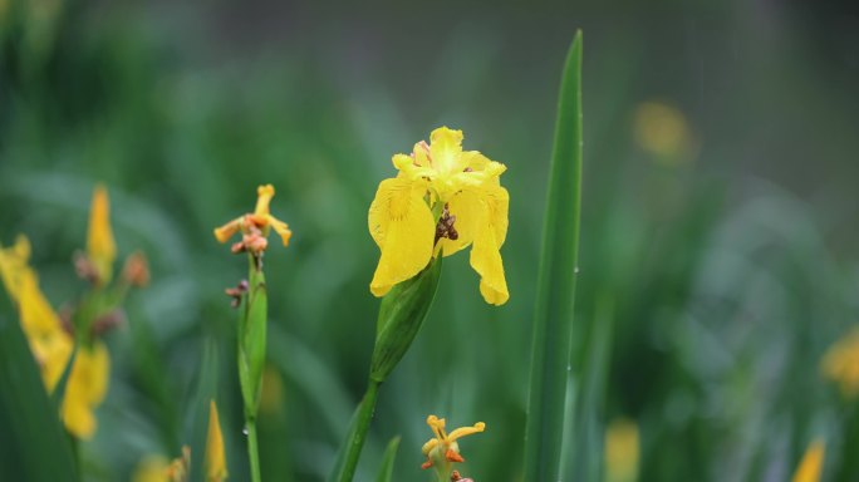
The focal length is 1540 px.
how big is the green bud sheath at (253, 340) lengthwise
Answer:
It's 7 cm long.
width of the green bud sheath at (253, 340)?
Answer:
Something like 1 cm.
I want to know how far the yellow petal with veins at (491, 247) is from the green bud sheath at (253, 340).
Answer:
Straight line: 12 cm.
